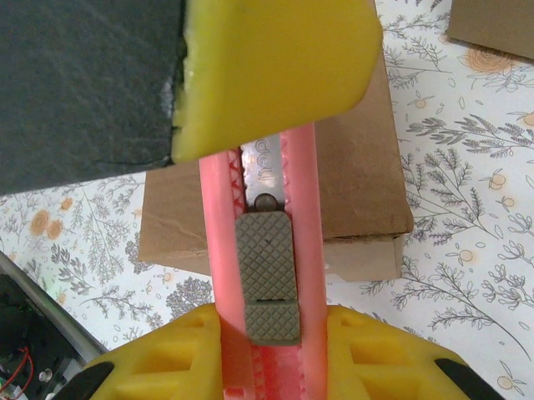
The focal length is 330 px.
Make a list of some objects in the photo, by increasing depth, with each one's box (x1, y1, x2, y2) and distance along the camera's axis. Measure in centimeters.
1. brown cardboard box: [139, 61, 413, 281]; 13.7 cm
2. brown cardboard box: [447, 0, 534, 59]; 26.9 cm

